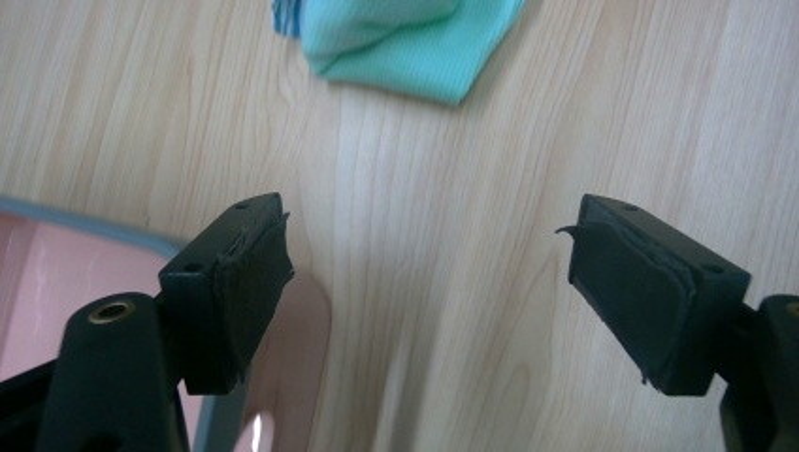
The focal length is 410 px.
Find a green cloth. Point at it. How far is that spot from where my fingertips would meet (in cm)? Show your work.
Where the fingertips would meet: pixel (436, 233), depth ≈ 11.2 cm
Green cloth: pixel (411, 46), depth ≈ 19.5 cm
Forward = object depth - fingertip depth = 19.5 - 11.2 = 8.3 cm
Right of the fingertips ≈ -0.4 cm
Down from the fingertips ≈ -8.8 cm
Total distance = sqrt(forward^2 + right^2 + down^2) = sqrt(8.3^2 + (-0.4)^2 + (-8.8)^2) = 12.1 cm
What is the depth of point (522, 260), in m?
0.182
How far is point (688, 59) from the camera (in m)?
0.168
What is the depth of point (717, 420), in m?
0.156
